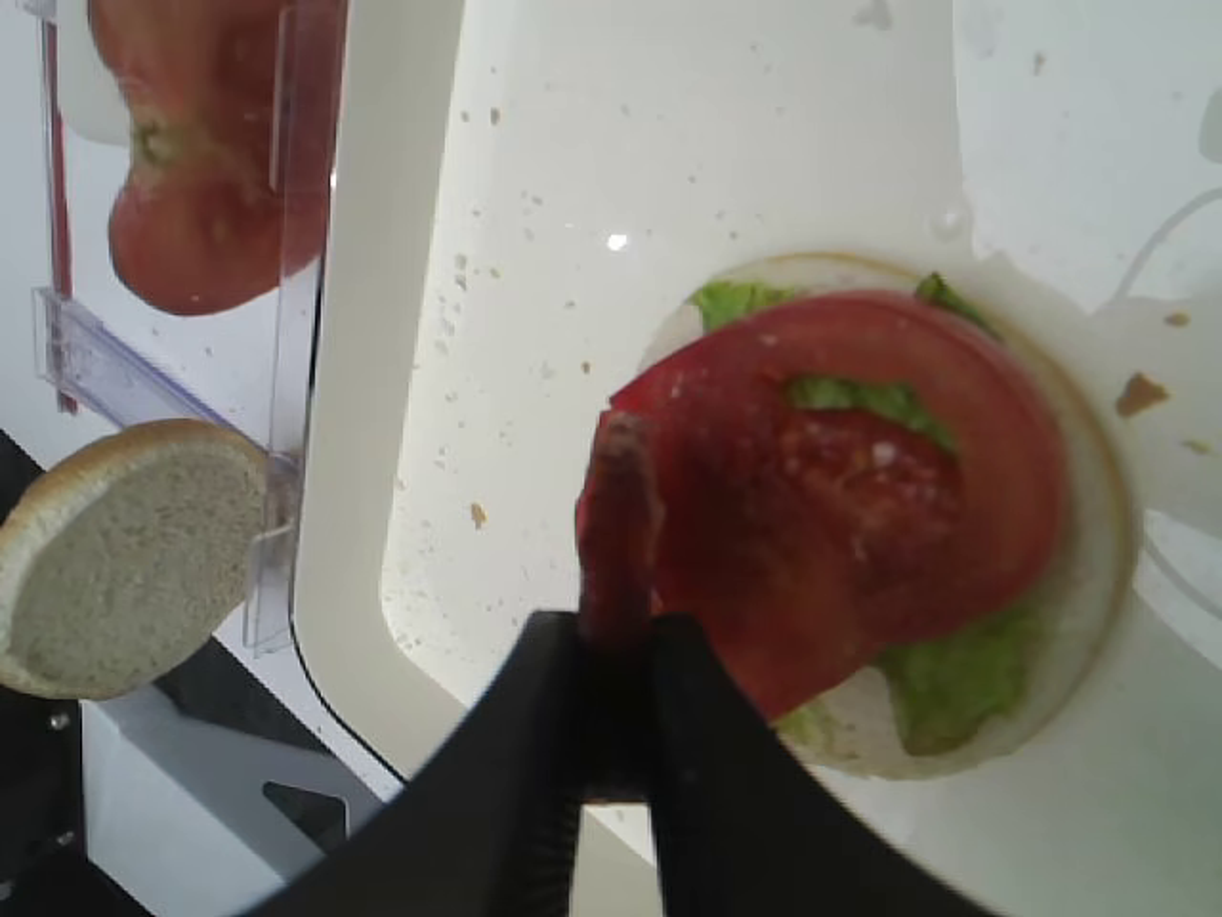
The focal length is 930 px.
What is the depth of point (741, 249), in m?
0.177
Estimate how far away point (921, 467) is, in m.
0.139
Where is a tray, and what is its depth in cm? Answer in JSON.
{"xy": [642, 148], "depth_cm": 18.5}
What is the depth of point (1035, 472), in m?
0.130
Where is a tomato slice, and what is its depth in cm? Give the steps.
Position in the image: (812, 558)
Edge pixels: (760, 314), (918, 639)
Size in pixels = sqrt((918 - 760)^2 + (639 - 314)^2) = 361 px
Actual size: about 5.6 cm
Distance = focal length * actual size / size in pixels = 930 * 5.6 / 361 = 14.4 cm
